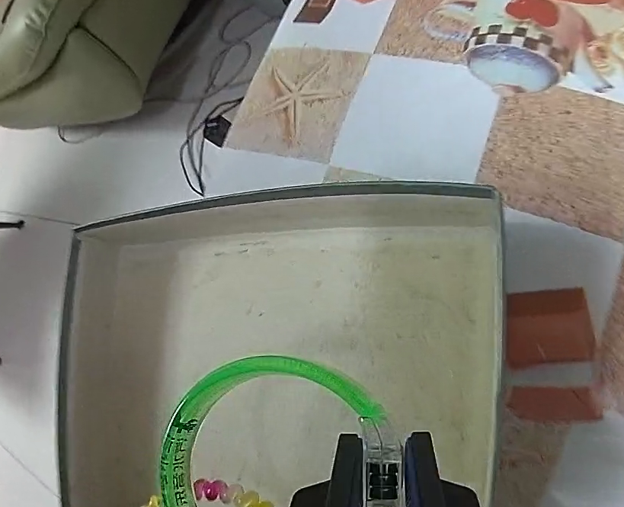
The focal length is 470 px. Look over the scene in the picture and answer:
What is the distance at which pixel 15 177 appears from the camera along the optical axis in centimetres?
144.2

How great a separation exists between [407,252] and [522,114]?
0.262 feet

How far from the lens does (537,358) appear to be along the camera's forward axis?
0.523 ft

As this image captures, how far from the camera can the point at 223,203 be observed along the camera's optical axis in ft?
0.640

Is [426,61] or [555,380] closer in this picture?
[555,380]

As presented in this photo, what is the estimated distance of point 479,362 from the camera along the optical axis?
166mm

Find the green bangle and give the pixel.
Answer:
(210, 429)

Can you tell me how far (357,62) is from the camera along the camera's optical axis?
22.3cm

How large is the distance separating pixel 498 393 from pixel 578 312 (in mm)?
53

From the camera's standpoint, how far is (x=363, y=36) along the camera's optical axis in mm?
226

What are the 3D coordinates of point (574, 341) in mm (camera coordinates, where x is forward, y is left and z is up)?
(155, -98, -31)

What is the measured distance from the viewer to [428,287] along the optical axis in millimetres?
181

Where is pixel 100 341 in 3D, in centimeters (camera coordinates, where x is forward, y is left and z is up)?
(24.3, 12.0, -4.4)

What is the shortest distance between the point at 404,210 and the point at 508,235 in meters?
0.043

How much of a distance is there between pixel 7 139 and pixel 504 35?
1932 mm

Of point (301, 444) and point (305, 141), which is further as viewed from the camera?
point (305, 141)

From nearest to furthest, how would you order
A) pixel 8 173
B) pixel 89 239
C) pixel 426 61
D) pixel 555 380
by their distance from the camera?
pixel 555 380, pixel 426 61, pixel 89 239, pixel 8 173

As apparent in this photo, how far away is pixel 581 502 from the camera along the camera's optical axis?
0.138 metres
